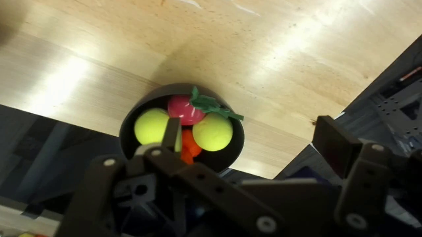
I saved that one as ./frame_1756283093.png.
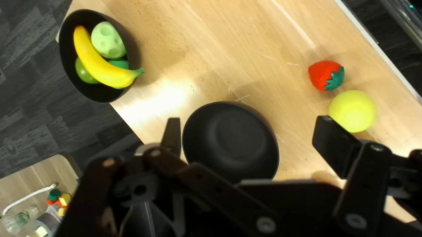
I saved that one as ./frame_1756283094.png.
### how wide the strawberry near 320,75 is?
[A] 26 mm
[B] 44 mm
B

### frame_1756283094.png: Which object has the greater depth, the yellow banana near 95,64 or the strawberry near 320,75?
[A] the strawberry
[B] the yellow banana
B

